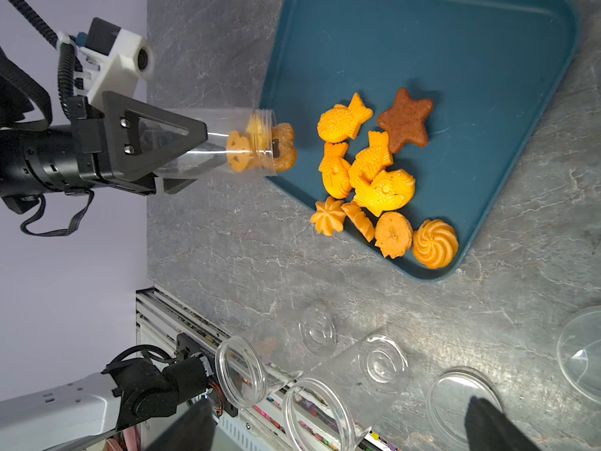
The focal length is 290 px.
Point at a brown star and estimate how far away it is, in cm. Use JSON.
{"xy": [406, 117], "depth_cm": 26.1}
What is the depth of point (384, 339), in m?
0.313
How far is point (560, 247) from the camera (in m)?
0.219
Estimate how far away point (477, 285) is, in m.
0.255
